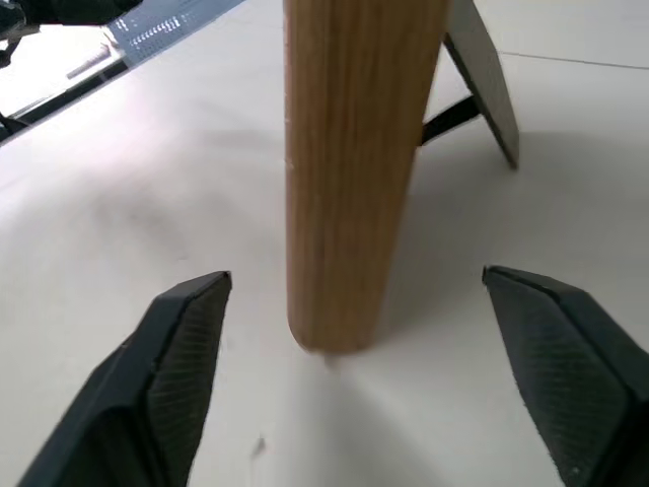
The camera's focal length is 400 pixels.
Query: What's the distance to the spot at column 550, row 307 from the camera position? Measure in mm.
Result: 74 mm
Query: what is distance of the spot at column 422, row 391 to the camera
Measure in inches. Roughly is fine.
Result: 5 in
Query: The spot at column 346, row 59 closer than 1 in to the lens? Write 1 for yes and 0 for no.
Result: 0
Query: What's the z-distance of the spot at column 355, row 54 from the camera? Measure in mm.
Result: 86 mm
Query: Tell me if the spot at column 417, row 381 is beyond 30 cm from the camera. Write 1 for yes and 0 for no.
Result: 0
